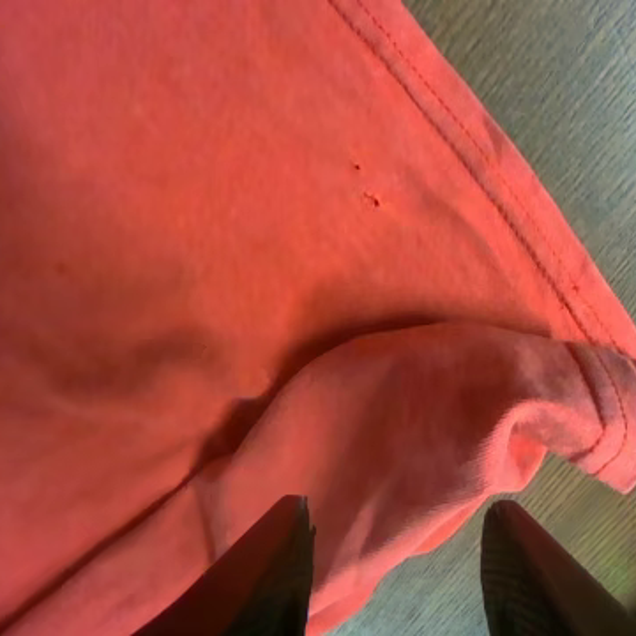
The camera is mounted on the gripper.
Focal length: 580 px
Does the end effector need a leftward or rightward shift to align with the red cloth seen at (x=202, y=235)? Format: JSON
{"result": "left"}
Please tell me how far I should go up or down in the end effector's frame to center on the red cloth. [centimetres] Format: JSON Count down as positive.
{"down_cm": -1.7}
